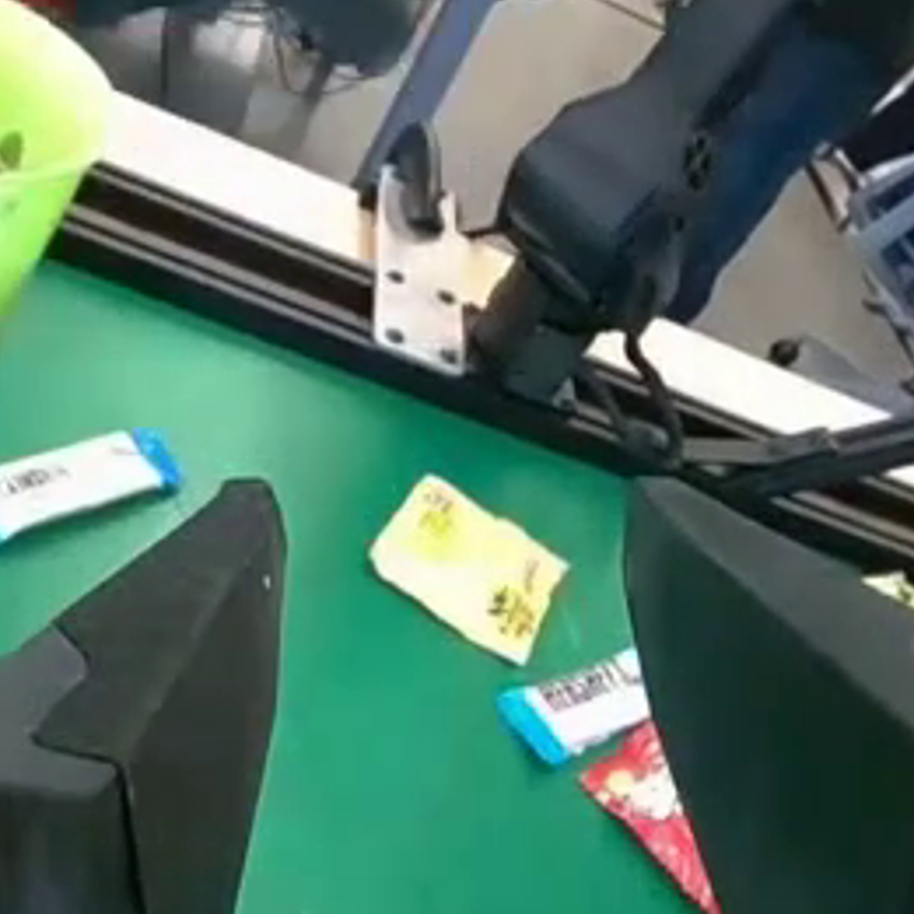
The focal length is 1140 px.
> From the camera's view, does the red packet seen at (632, 786) sit to the right or to the left of the yellow packet seen at (464, 558)?
right
> Does the yellow packet seen at (464, 558) come in narrower than 4 cm? (Y/N)
N
> Moving the red packet seen at (632, 786) toward the yellow packet seen at (464, 558): up or down, as seen in the picture?
up
